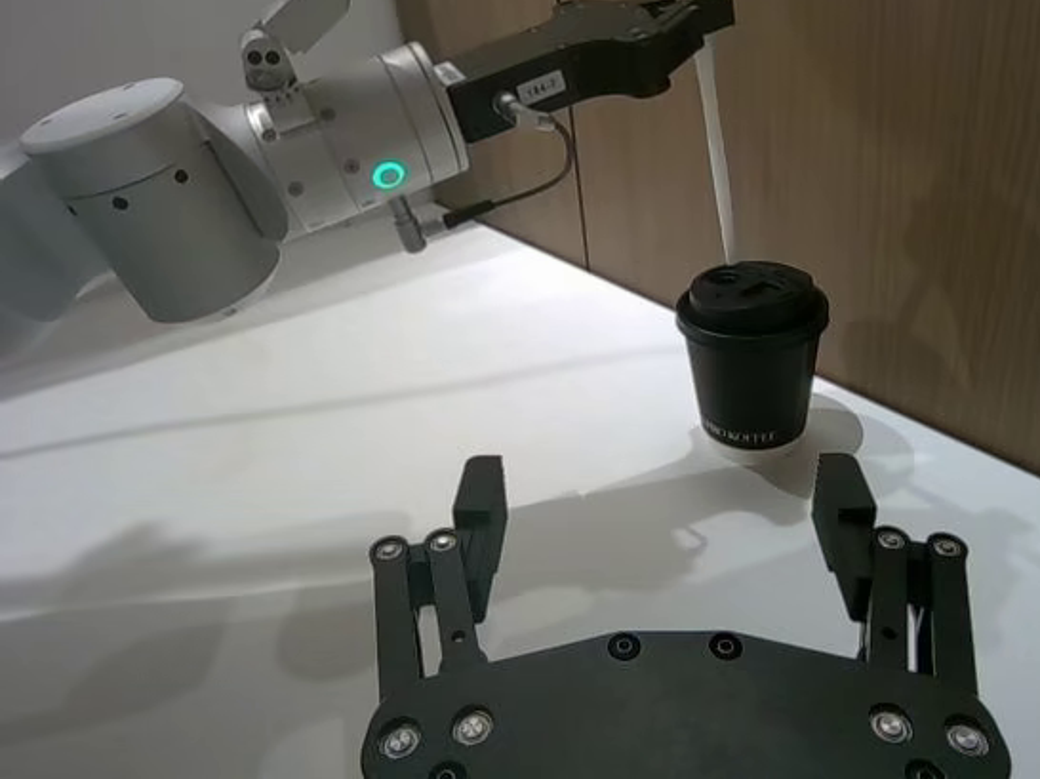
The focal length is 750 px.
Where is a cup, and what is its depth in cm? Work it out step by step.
Pixel: (751, 317)
Edges: (752, 261), (752, 448)
Span in the image = 448 - 261 = 187 px
Real span ≈ 11.3 cm
Depth = focal length · real span / span in the image = 750 · 11.3 / 187 = 45.3 cm
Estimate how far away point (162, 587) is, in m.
0.425
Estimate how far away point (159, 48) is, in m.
0.782
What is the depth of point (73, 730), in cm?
35.1
